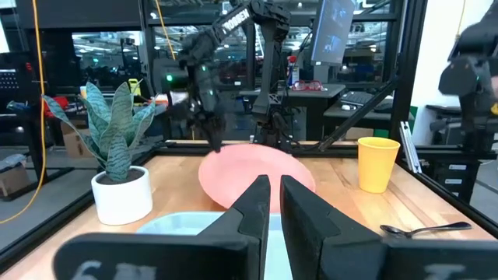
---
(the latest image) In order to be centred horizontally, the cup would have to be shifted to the left.
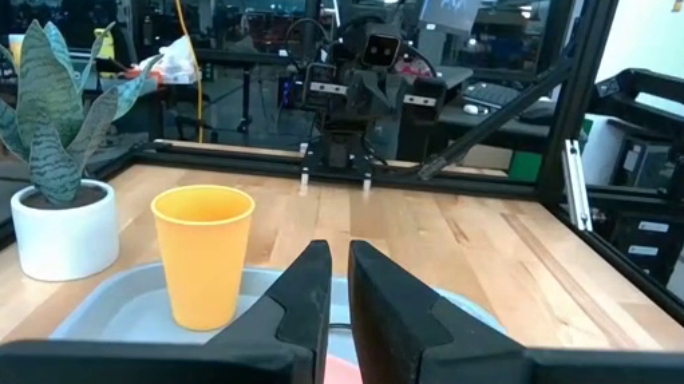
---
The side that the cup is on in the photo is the left.
